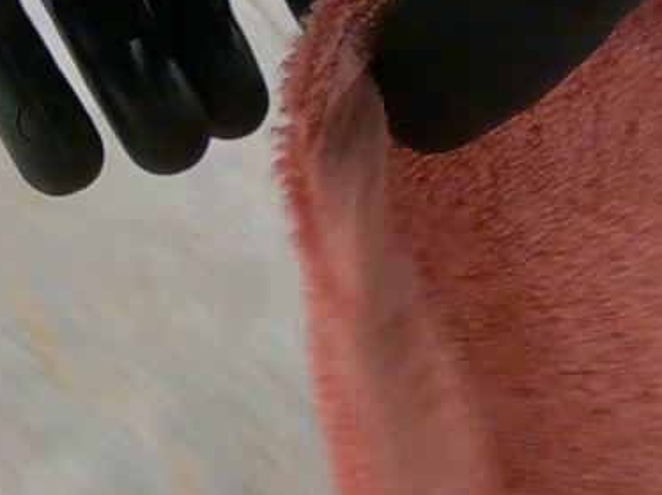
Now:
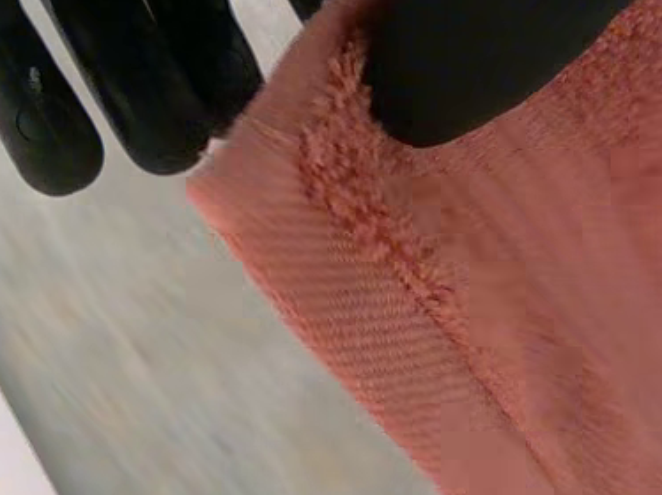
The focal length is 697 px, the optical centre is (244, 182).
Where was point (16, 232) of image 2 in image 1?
out of view
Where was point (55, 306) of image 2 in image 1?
out of view
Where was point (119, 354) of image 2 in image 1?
out of view
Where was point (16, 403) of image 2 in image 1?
out of view
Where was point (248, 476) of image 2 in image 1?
out of view
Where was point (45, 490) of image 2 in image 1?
out of view
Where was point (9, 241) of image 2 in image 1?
out of view
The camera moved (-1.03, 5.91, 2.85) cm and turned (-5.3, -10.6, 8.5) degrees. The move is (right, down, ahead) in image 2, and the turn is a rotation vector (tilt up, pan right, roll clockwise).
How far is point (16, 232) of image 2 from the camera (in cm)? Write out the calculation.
Same point in image 1: out of view, so can't triangulate
Estimated depth ≈ 58.8 cm
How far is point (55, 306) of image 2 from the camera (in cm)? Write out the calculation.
Same point in image 1: out of view, so can't triangulate
Estimated depth ≈ 56.2 cm
